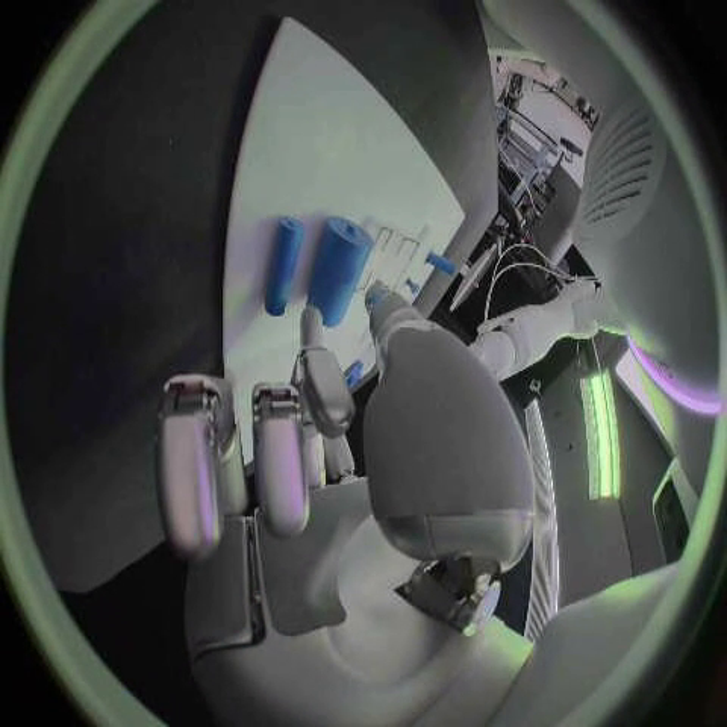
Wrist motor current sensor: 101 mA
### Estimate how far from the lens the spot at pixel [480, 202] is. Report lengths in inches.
13.5 inches

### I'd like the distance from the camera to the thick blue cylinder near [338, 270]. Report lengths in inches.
4.9 inches

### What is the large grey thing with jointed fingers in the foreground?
It is a robotic hand.

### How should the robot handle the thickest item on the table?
Grip it gently around its sides and lift it steadily so it doesn't roll away.

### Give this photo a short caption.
Robot hand reaching over a table of blue parts

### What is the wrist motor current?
The wrist motor current is 101 mA.

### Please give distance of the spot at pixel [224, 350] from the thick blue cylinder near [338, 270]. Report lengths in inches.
3.6 inches

